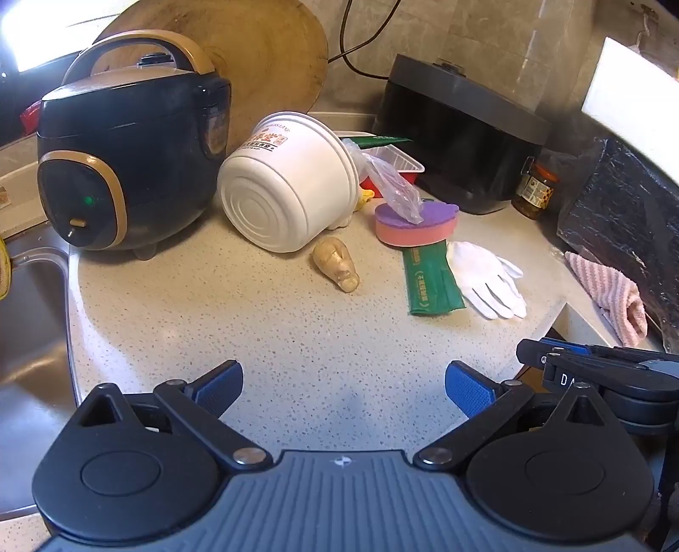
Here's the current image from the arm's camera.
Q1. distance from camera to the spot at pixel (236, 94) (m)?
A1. 0.364

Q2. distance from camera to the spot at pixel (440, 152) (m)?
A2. 0.496

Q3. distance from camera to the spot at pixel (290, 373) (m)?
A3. 0.233

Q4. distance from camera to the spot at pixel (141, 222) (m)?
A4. 0.226

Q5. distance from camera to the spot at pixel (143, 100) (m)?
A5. 0.165

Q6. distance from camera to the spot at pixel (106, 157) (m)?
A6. 0.168

